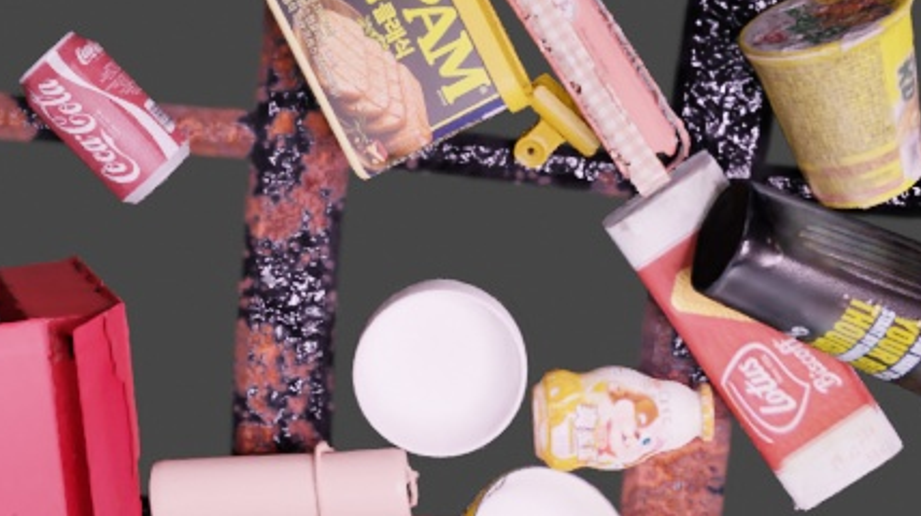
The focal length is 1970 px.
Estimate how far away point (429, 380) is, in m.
1.168
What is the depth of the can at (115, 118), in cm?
115.1
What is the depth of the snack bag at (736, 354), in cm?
119.7
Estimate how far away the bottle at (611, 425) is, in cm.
120.0
